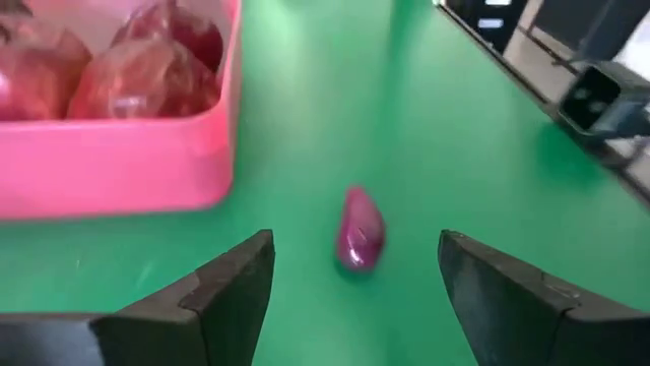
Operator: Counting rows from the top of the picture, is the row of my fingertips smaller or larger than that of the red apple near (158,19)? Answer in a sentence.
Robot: The row number is larger for the fingertips.
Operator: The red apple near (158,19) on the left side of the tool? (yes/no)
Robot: yes
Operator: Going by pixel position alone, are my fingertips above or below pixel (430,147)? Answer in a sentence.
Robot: The fingertips appear below pixel (430,147) in the shot.
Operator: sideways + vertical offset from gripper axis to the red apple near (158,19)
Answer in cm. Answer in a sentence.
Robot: The alignment correction needed for the red apple near (158,19) in the tool frame is 13.4 cm left and 8.8 cm up.
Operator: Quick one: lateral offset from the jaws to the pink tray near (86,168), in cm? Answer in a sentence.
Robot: To be in line with the pink tray near (86,168), the fingertips should slide 12.5 cm left.
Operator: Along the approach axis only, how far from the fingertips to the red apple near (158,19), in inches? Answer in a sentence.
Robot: Counting only the direction the gripper points, the red apple near (158,19) is ahead of the jaw tips by 6.6 in.
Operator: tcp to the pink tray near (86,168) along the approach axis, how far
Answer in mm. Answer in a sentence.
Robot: Projected onto the approach axis, the distance from the fingertips to the pink tray near (86,168) comes to 51 mm.
